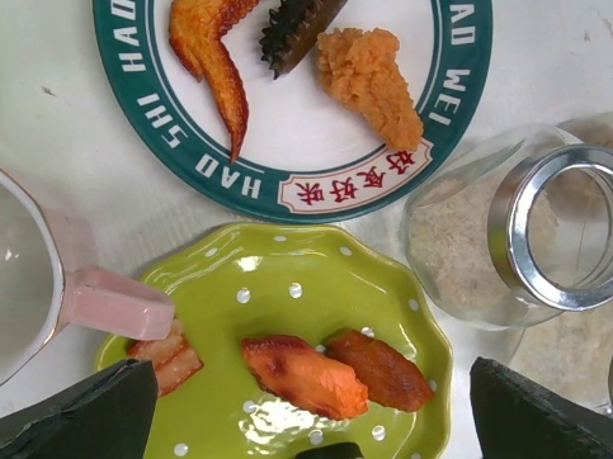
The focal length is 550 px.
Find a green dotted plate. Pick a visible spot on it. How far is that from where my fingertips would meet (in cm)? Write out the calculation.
Where the fingertips would meet: at (309, 372), depth ≈ 14.9 cm
Green dotted plate: at (269, 279), depth ≈ 29.9 cm
Forward = object depth - fingertip depth = 29.9 - 14.9 = 15.0 cm
Right of the fingertips ≈ -2.3 cm
Down from the fingertips ≈ -3.2 cm
Distance = √(forward² + right² + down²) = √(15.0² + (-2.3)² + (-3.2)²) = 15.5 cm
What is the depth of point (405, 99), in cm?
27.6
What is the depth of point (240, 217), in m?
0.296
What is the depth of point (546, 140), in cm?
23.4
